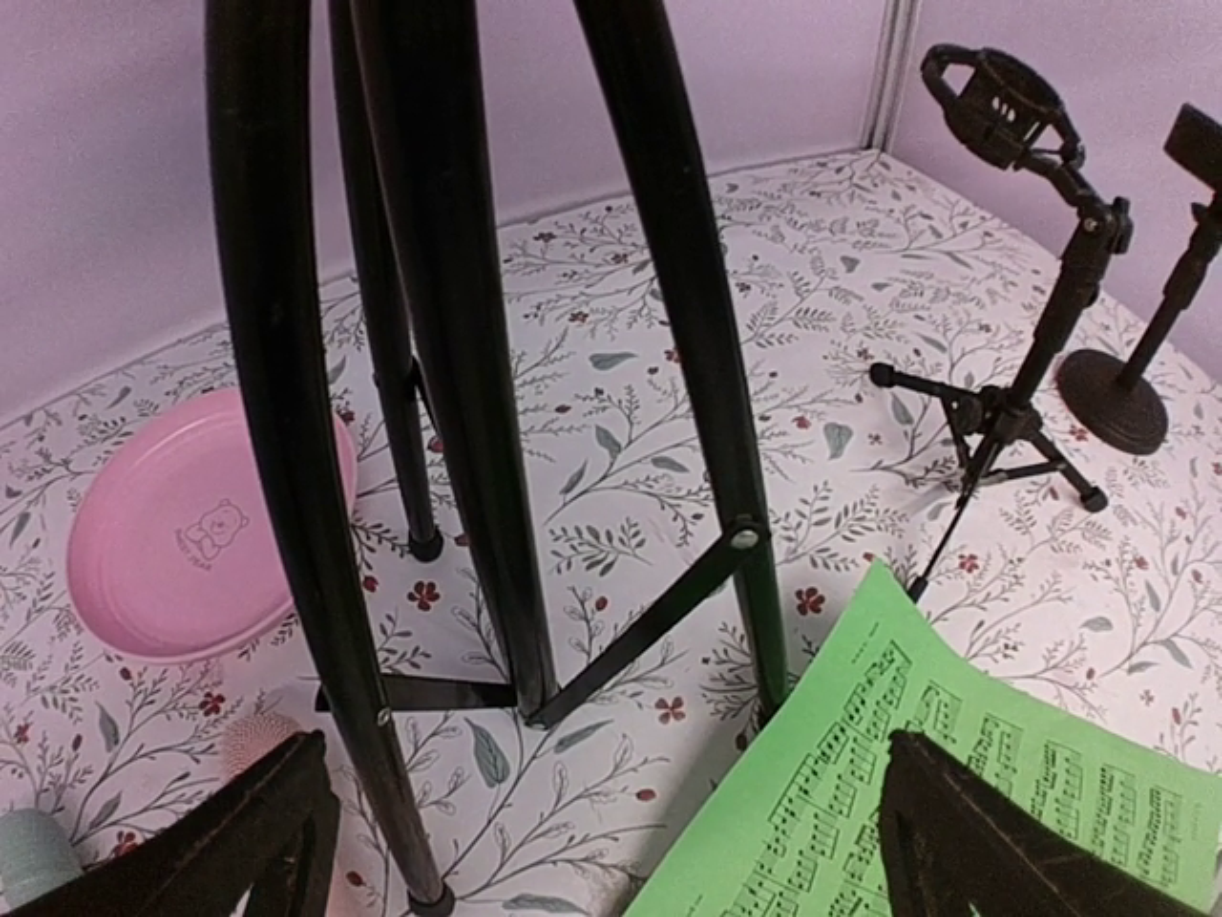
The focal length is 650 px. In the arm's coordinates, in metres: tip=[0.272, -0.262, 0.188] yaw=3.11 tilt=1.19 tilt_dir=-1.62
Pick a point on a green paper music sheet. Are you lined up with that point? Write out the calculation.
Green paper music sheet: at (783, 845)
Spot straight below the gripper: (596, 879)
Error right in the image: about 0.078 m
Error up in the image: about 0.010 m
Image right, in the arm's axes = (cos(yaw), sin(yaw)) = (cos(3.11), sin(3.11)) = (-1.000, 0.032)
Image up, in the arm's axes = (-sin(yaw), cos(yaw)) = (-0.032, -1.000)
Move = error right * image right + error up * image up = 0.078 * (-1.000, 0.032) + 0.010 * (-0.032, -1.000) = (-0.078, -0.008) m
Goal = tip + move = (0.272, -0.262) + (-0.078, -0.008) = (0.194, -0.270) m
Distance to move = sqrt((-0.078)^2 + (-0.008)^2) = 0.078 m
Lined up (within 0.02 m)? 0.078 >= 0.02, so no
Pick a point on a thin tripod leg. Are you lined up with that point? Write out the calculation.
Thin tripod leg: at (631, 39)
Spot straight below the gripper: (596, 879)
Error right in the image: about 0.002 m
Error up in the image: about 0.073 m
Image right, in the arm's axes = (cos(yaw), sin(yaw)) = (cos(3.11), sin(3.11)) = (-1.000, 0.032)
Image up, in the arm's axes = (-sin(yaw), cos(yaw)) = (-0.032, -1.000)
Move = error right * image right + error up * image up = 0.002 * (-1.000, 0.032) + 0.073 * (-0.032, -1.000) = (-0.004, -0.073) m
Goal = tip + move = (0.272, -0.262) + (-0.004, -0.073) = (0.268, -0.335) m
Distance to move = sqrt((-0.004)^2 + (-0.073)^2) = 0.073 m
Lined up (within 0.02 m)? 0.073 >= 0.02, so no
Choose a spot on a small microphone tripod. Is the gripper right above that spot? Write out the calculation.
Small microphone tripod: at (1003, 109)
Spot straight below the gripper: (596, 879)
Error right in the image: about 0.189 m
Error up in the image: about 0.256 m
Image right, in the arm's axes = (cos(yaw), sin(yaw)) = (cos(3.11), sin(3.11)) = (-1.000, 0.032)
Image up, in the arm's axes = (-sin(yaw), cos(yaw)) = (-0.032, -1.000)
Move = error right * image right + error up * image up = 0.189 * (-1.000, 0.032) + 0.256 * (-0.032, -1.000) = (-0.197, -0.250) m
Goal = tip + move = (0.272, -0.262) + (-0.197, -0.250) = (0.075, -0.512) m
Distance to move = sqrt((-0.197)^2 + (-0.250)^2) = 0.318 m
Lined up (within 0.02 m)? 0.318 >= 0.02, so no
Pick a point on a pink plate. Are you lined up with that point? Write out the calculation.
Pink plate: at (176, 574)
Spot straight below the gripper: (596, 879)
Error right in the image: about -0.243 m
Error up in the image: about 0.137 m
Image right, in the arm's axes = (cos(yaw), sin(yaw)) = (cos(3.11), sin(3.11)) = (-1.000, 0.032)
Image up, in the arm's axes = (-sin(yaw), cos(yaw)) = (-0.032, -1.000)
Move = error right * image right + error up * image up = -0.243 * (-1.000, 0.032) + 0.137 * (-0.032, -1.000) = (0.239, -0.145) m
Goal = tip + move = (0.272, -0.262) + (0.239, -0.145) = (0.511, -0.407) m
Distance to move = sqrt(0.239^2 + (-0.145)^2) = 0.280 m
Lined up (within 0.02 m)? 0.280 >= 0.02, so no
